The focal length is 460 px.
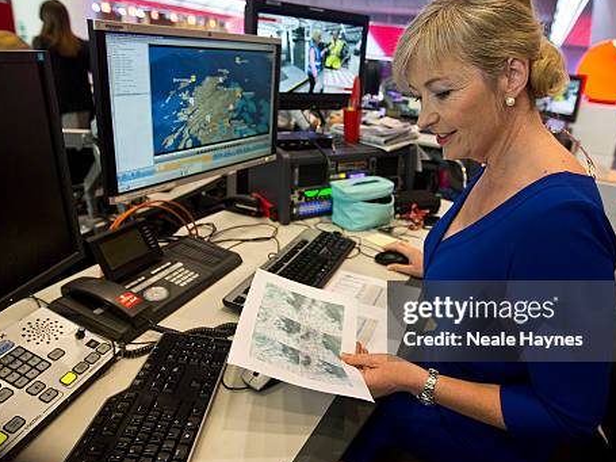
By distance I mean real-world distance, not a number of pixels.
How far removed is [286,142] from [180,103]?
1.78ft

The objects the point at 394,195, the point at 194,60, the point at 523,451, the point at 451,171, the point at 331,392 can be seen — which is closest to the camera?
the point at 331,392

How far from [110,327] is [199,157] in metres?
0.52

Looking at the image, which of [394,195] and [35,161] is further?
[394,195]

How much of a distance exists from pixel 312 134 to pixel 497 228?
1.03m

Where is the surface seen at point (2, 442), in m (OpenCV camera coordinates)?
(-0.42, 0.29, 0.63)

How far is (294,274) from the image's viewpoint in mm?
1139

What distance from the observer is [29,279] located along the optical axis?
2.66 feet

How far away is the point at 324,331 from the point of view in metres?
0.90

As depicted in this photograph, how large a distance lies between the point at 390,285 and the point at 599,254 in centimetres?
54

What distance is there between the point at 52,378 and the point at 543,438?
0.85 m

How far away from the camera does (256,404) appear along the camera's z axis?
2.56ft

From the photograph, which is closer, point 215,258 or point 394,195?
point 215,258

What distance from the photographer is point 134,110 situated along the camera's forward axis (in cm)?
101

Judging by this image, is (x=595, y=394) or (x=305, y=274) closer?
(x=595, y=394)

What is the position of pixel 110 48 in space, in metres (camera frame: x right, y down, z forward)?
(-0.40, -0.37, 0.92)

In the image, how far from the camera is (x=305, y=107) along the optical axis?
168 centimetres

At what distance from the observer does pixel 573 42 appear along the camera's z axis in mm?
9374

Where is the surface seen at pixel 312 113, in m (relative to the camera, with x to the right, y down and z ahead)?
(0.02, -0.53, 2.06)

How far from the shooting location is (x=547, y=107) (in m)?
4.14

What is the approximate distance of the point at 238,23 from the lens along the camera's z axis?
10640mm

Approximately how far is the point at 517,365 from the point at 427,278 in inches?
10.0

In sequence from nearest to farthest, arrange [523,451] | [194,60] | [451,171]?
[523,451], [194,60], [451,171]
